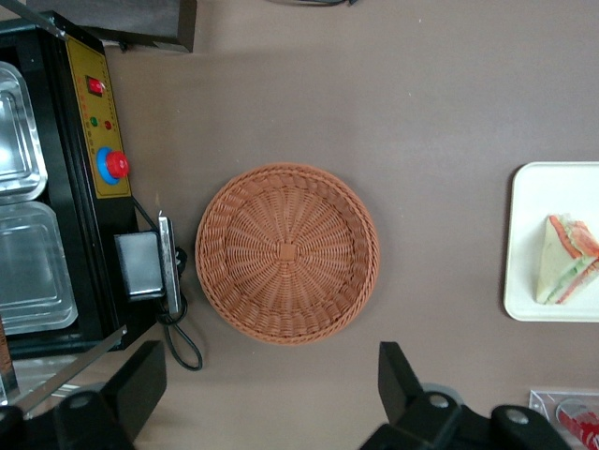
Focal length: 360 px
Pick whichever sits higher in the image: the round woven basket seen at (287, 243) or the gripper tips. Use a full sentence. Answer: In the image, the round woven basket seen at (287, 243) appears higher than the gripper tips.
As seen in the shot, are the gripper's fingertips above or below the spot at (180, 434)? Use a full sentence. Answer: In the shot, the gripper's fingertips are above the spot at (180, 434).
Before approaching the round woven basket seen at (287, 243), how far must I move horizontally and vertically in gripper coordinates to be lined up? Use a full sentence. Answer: Move the gripper 0.009 m to the left and 0.044 m down.
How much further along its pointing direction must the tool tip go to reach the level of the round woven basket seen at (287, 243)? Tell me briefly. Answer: 0.444 m in the pointing direction.
